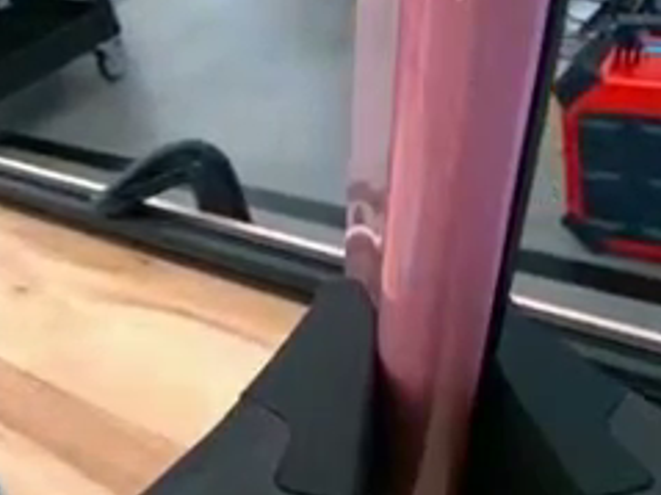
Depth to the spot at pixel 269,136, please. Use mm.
2495 millimetres
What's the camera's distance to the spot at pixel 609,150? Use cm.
161.0 centimetres
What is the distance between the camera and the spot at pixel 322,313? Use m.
0.094 metres
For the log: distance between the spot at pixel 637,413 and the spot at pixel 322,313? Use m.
0.033 metres
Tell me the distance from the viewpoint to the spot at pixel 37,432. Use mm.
411 millimetres
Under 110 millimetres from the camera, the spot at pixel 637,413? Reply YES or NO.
YES
